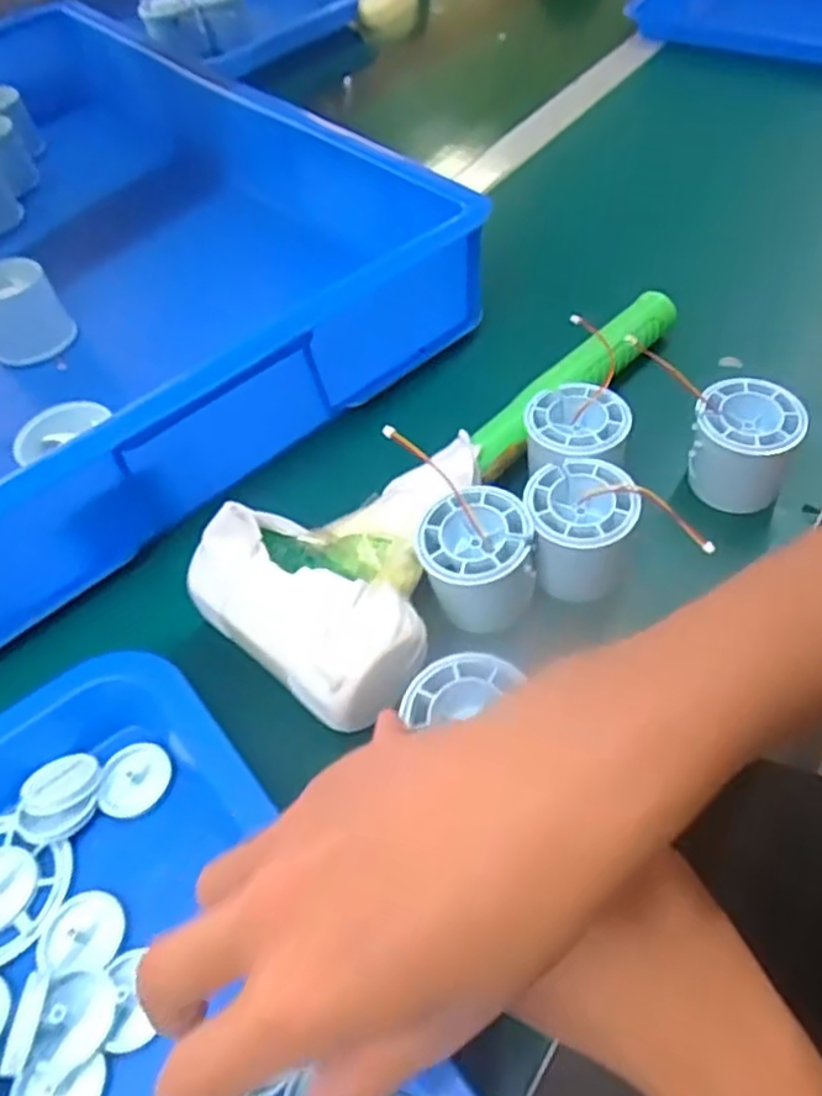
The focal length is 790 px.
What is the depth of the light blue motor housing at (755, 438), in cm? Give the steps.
Opposite edges: (747, 377), (747, 515)
Real span ~ 7.4 cm
Span in the image = 515 - 377 = 138 px
Distance = focal length * real span / span in the image = 790 * 7.4 / 138 = 42.4 cm
